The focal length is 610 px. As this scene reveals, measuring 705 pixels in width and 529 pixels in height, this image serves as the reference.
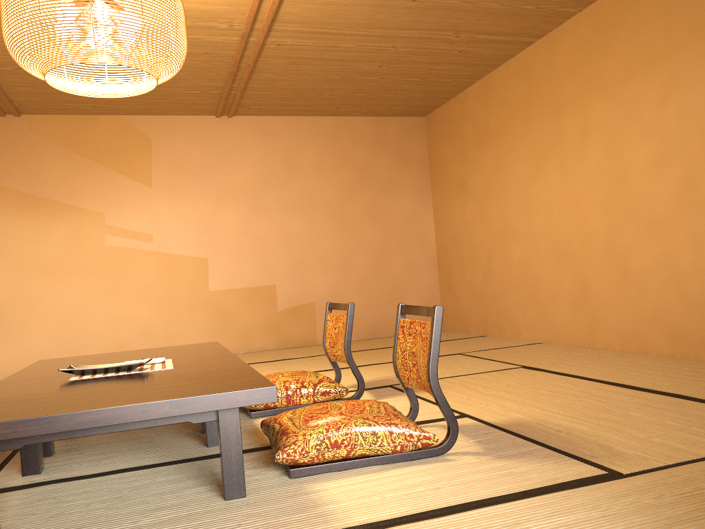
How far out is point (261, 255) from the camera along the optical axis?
6.48 meters

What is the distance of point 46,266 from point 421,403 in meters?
4.33

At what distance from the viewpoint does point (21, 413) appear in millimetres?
1754

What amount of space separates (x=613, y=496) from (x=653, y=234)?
9.04ft

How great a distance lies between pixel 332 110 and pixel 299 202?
1.04 metres

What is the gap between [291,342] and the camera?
258 inches

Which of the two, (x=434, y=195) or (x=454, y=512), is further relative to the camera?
(x=434, y=195)

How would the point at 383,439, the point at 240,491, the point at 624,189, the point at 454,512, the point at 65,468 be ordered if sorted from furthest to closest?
the point at 624,189 → the point at 65,468 → the point at 383,439 → the point at 240,491 → the point at 454,512

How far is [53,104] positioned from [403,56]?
3219 millimetres

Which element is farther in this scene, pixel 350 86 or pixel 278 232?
pixel 278 232

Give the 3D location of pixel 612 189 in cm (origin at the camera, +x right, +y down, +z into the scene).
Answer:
(184, -62, 432)

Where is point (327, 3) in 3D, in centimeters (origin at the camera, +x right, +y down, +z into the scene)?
(-17, -180, 403)

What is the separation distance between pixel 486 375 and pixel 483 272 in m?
2.42

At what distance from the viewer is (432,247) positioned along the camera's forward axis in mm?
7084

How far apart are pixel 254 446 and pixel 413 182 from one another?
495 cm

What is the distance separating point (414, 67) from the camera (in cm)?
539

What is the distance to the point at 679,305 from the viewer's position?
3.84 m

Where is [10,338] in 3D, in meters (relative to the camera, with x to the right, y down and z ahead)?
(-3.21, 0.58, 5.74)

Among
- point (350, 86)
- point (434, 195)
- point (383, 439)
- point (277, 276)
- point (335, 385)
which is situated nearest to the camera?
point (383, 439)

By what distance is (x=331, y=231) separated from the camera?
6.72 meters

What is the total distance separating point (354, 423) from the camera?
218 centimetres

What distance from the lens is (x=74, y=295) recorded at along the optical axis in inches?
233
